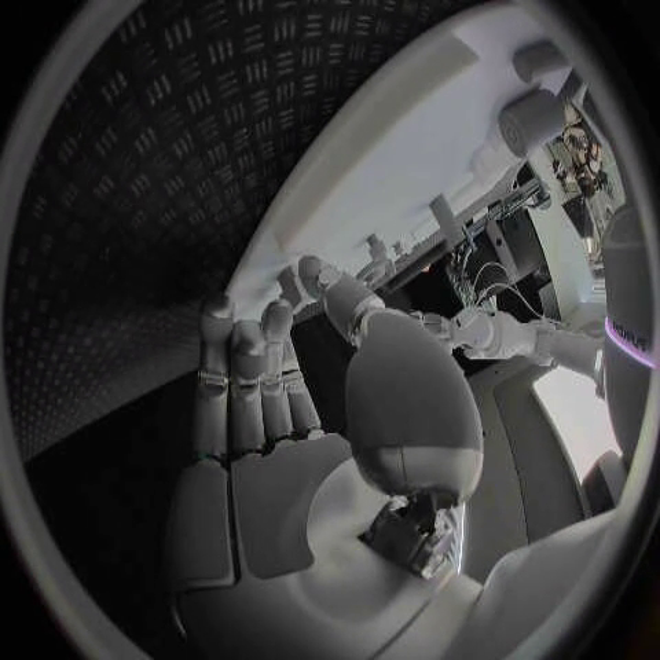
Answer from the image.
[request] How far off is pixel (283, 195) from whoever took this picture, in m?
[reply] 0.073 meters
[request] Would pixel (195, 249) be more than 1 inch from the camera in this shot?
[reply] yes
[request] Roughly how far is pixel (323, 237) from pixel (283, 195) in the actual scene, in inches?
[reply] 1.1 inches
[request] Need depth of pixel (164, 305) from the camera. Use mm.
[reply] 83 millimeters
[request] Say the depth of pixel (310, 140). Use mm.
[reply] 61 millimeters
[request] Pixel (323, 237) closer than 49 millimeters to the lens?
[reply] no
